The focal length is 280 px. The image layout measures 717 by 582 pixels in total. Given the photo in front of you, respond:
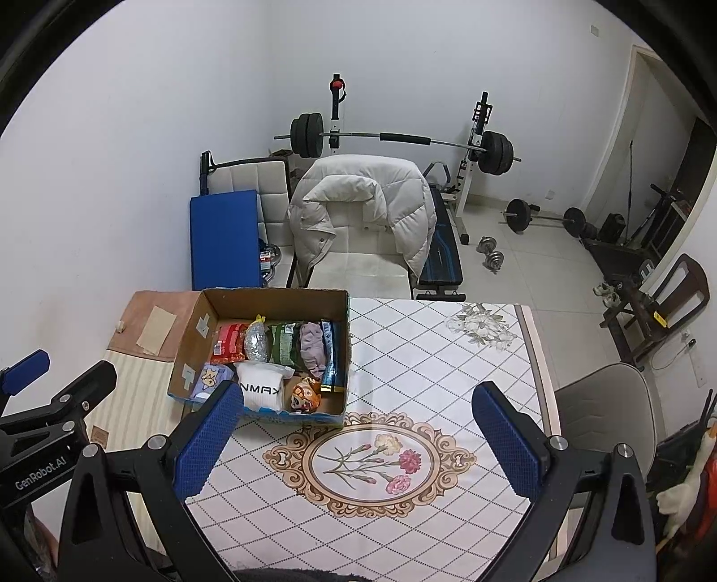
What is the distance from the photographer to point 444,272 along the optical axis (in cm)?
161.9

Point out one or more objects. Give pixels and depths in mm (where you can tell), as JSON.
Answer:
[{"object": "floral medallion", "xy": [368, 466], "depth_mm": 455}, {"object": "grey chair", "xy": [601, 411]}, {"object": "box", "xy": [278, 297], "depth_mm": 578}]

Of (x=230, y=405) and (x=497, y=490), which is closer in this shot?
(x=230, y=405)

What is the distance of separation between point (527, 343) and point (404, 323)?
336mm

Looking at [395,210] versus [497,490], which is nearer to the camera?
[497,490]

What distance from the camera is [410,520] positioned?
387mm

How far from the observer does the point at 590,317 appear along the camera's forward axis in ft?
5.046

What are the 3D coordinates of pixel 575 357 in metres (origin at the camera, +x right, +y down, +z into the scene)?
(1.390, 0.353, 1.345)

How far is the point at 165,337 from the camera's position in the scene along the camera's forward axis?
1.966 ft

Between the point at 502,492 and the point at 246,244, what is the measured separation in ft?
3.813

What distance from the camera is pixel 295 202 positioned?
1048 mm

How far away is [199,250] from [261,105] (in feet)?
3.771

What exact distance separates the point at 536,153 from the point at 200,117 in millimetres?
2381

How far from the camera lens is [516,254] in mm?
1888

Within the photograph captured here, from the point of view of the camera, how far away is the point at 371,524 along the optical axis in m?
0.383

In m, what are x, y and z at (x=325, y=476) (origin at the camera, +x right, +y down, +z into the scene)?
(-0.063, 0.324, 0.440)

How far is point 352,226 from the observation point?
1135 millimetres

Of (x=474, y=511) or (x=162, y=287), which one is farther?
(x=162, y=287)
